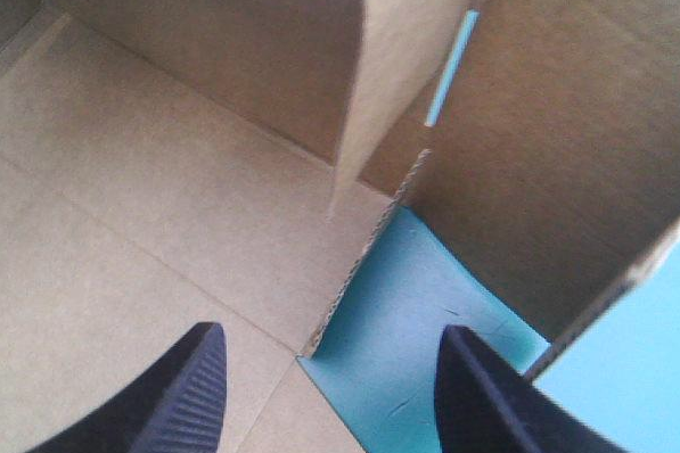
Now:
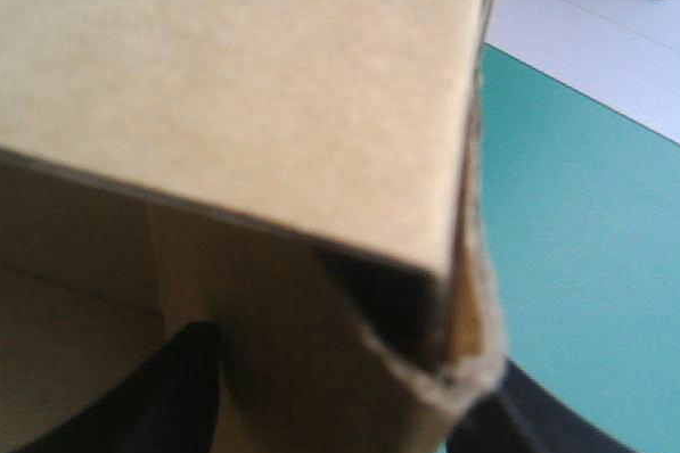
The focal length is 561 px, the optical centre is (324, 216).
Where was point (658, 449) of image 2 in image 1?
out of view
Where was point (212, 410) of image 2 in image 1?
on the gripper
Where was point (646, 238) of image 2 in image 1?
out of view
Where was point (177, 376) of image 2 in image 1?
on the gripper
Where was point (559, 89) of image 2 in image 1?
out of view
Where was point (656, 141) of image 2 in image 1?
out of view
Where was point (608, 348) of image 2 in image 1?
out of view
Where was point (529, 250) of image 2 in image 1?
out of view
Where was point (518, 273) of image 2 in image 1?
out of view
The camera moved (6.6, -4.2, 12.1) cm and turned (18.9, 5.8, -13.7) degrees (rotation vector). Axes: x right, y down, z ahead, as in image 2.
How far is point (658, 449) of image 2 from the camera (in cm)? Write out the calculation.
In image 1: out of view, so can't triangulate
Depth by eye ≈ 23.6 cm
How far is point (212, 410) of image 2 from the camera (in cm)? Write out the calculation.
In image 1: it moves with the camera, so can't triangulate
Depth by eye ≈ 11.5 cm
